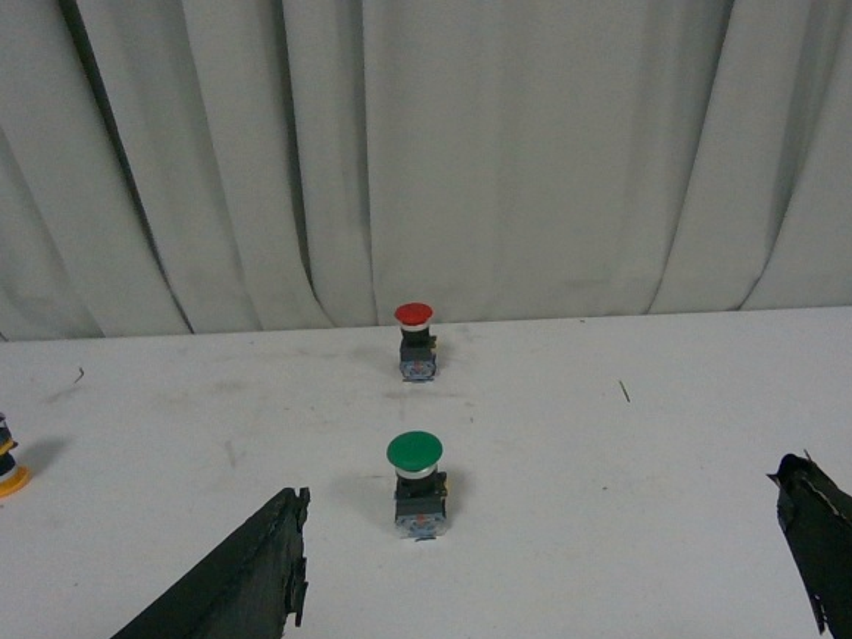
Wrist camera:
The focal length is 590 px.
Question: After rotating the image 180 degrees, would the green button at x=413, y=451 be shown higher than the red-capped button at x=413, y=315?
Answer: yes

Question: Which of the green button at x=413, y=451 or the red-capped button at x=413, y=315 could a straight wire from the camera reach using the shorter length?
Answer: the green button

